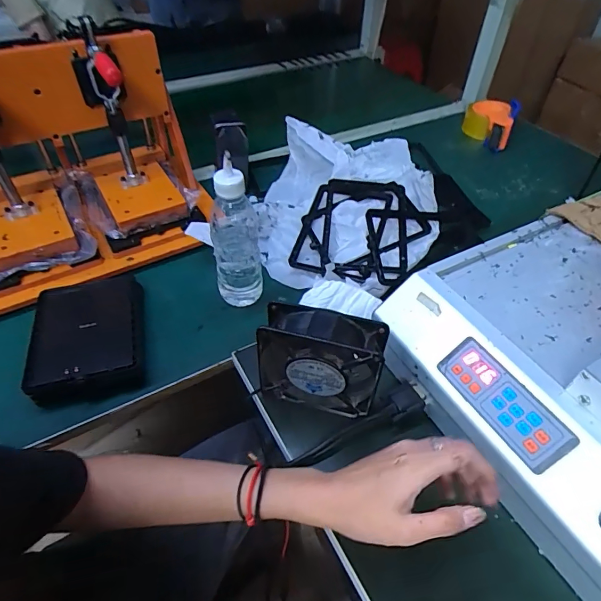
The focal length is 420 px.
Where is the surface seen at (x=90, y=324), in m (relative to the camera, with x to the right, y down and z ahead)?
(-0.256, 0.029, 0.509)

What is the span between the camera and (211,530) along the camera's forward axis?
20.17 inches

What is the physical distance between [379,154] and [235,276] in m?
0.317

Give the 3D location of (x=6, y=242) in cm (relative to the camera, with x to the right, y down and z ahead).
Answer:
(-38.9, -7.7, 55.4)

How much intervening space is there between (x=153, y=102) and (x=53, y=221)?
0.228 metres

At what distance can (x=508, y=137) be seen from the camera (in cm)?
89.2

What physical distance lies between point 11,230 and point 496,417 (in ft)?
2.064

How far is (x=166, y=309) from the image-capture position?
574 millimetres

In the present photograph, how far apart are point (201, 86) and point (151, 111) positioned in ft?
2.061

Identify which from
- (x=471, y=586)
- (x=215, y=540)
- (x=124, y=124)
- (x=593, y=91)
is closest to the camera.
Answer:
(x=471, y=586)

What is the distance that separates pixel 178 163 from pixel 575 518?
0.736m

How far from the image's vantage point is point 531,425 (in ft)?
1.111

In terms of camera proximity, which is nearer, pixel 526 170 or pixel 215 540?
pixel 215 540

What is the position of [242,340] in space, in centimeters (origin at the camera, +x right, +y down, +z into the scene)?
(-7.2, 5.0, 52.4)

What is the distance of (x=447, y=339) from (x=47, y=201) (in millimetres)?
580

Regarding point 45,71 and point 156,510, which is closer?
point 156,510

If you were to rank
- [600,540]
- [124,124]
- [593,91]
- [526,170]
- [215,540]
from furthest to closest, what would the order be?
[593,91] > [526,170] > [124,124] > [215,540] > [600,540]

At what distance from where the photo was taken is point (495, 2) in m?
0.884

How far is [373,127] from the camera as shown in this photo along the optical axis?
0.957 meters

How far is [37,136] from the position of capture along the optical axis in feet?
1.890

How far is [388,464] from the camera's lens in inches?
12.96

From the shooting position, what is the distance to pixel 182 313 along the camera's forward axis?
568mm

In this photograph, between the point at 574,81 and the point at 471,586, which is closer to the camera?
the point at 471,586
